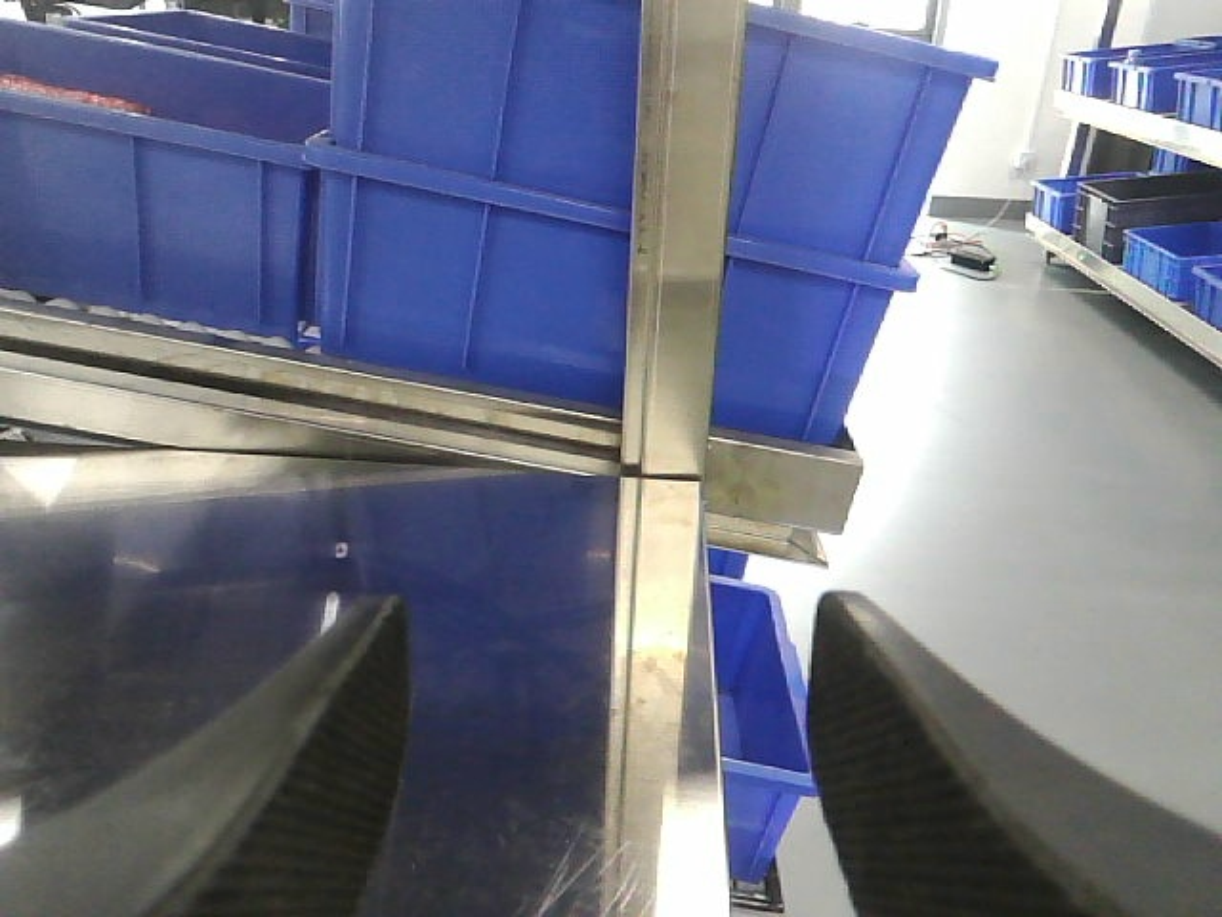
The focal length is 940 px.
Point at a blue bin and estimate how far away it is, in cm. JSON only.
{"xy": [766, 778], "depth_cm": 102.4}
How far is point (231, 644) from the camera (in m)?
0.508
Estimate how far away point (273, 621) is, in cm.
52.7
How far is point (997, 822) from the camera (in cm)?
7.2
